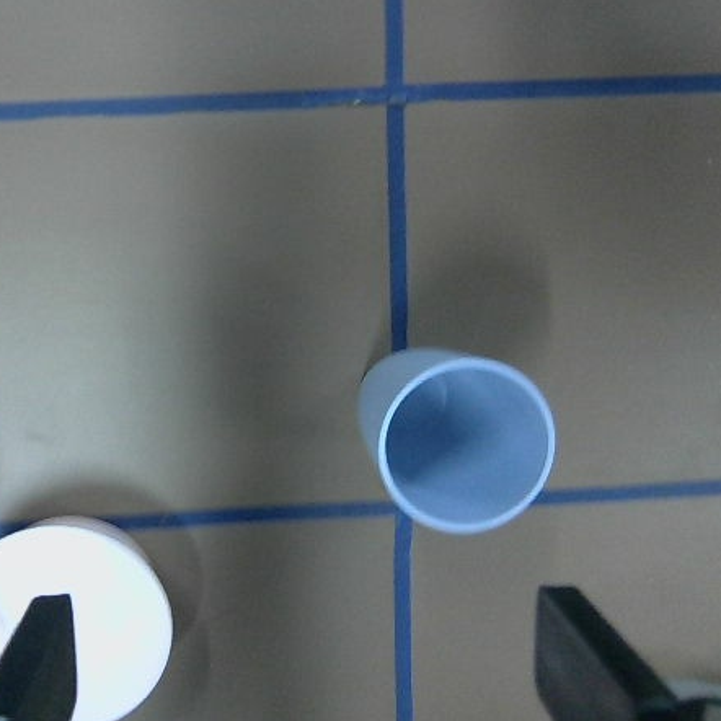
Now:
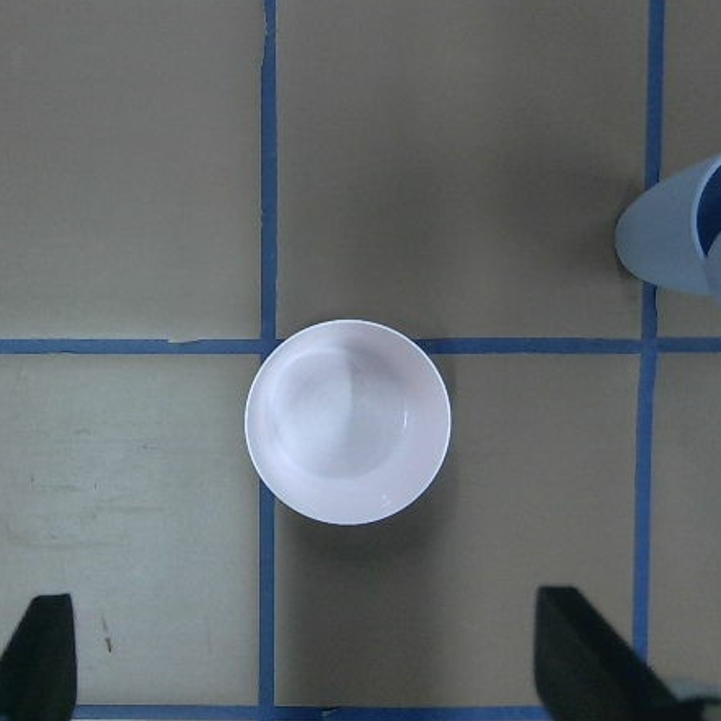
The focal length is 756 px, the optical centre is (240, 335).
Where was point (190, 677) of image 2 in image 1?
hidden
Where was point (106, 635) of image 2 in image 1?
out of view
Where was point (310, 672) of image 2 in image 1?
hidden
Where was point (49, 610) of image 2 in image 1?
on the gripper
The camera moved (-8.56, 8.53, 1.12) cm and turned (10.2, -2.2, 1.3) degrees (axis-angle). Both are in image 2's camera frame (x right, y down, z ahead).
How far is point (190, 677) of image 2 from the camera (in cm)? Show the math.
Same point in image 1: hidden, so can't triangulate
Depth ≈ 49.3 cm
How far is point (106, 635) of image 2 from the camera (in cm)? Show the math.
Same point in image 1: out of view, so can't triangulate
Depth ≈ 49.4 cm
